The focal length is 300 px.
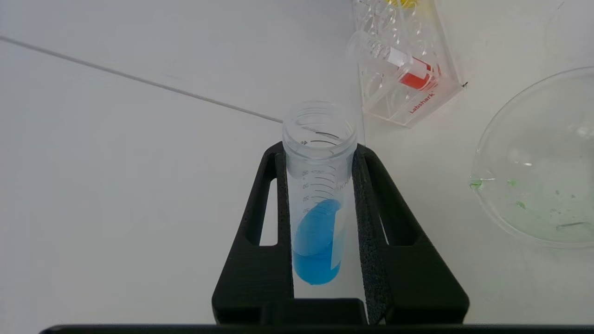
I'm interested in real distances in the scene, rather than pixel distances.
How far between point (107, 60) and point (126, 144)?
120 millimetres

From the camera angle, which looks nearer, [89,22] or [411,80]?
[411,80]

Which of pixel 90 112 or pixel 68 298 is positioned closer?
pixel 68 298

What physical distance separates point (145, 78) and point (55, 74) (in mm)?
93

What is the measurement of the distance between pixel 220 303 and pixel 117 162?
1.038 ft

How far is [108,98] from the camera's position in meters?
0.352

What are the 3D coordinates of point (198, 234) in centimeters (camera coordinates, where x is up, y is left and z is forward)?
(-7.6, 10.4, 32.5)

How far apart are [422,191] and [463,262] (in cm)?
9.6

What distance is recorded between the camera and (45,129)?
313mm

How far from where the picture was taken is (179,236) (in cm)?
31.8

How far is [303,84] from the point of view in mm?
492

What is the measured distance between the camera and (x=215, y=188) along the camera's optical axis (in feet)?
1.175

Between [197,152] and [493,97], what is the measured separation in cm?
33.3

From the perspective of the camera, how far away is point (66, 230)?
11.13 inches

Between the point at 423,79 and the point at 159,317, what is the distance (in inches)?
14.11

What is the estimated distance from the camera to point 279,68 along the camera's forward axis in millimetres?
484

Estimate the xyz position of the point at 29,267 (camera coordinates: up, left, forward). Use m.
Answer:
(-0.091, 0.233, 0.262)

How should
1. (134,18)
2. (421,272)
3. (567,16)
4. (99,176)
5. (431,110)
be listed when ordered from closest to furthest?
(421,272) → (567,16) → (99,176) → (431,110) → (134,18)

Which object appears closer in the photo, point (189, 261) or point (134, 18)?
point (189, 261)

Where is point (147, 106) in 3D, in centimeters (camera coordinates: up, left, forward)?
(7.1, 18.1, 36.8)

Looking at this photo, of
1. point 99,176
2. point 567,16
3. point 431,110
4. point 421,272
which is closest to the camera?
point 421,272

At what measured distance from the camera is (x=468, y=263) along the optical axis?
0.946 feet

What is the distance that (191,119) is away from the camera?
0.384 meters
